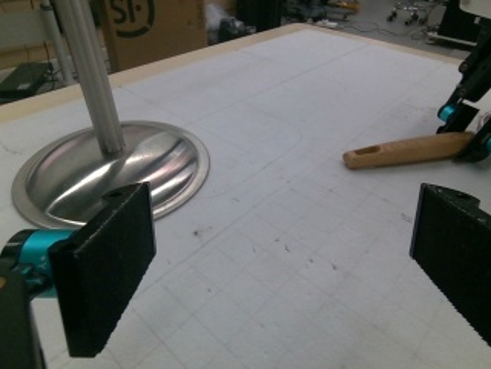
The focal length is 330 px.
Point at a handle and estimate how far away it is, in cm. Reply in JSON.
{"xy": [438, 146], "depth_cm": 29.0}
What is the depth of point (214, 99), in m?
0.393
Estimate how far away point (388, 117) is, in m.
0.371
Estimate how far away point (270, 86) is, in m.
0.427
